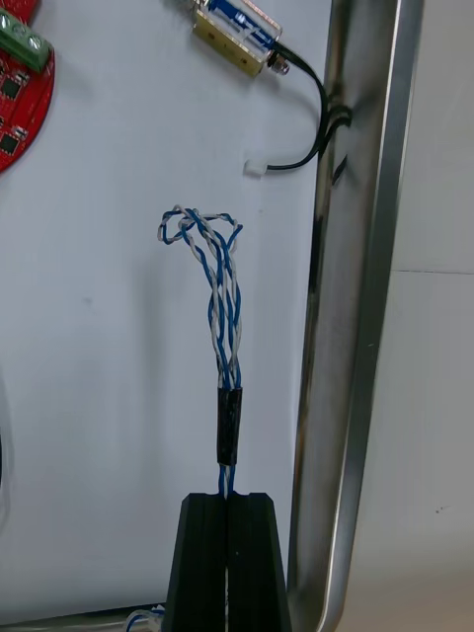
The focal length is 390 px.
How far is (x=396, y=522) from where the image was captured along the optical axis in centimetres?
22.1

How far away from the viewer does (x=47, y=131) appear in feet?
0.481

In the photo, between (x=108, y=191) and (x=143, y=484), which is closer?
(x=108, y=191)

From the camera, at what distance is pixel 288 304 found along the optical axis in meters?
0.181

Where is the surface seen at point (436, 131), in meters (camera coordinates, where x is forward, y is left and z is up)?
(0.181, -0.098, 0.086)

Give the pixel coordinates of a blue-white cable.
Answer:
[225,297]

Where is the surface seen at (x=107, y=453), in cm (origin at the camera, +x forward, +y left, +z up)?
(17.7, 5.5, -6.3)

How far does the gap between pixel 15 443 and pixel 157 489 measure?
0.220ft

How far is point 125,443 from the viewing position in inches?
6.99

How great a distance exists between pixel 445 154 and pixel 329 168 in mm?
63

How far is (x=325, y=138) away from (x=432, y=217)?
6.7 cm

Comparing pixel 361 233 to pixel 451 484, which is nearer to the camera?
pixel 361 233

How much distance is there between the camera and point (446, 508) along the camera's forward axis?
0.227m

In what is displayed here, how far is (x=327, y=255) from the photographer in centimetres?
17.3

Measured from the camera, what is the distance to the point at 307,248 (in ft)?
0.582

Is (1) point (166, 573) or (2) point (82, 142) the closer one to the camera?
(2) point (82, 142)

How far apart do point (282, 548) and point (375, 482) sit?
61 mm

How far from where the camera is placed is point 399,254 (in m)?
0.189
